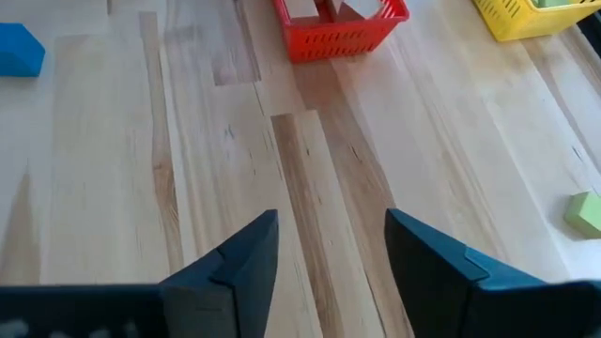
[request] From the camera's view, can you rule out the blue block near (22,50) being to the right of the green block near (583,214)?
[reply] yes
[request] If you stood in front of the camera looking at it, would the blue block near (22,50) be on your right?
[reply] yes
[request] The green block near (583,214) would vanish from the frame earliest under a pan in which direction, right or left?
[reply] left
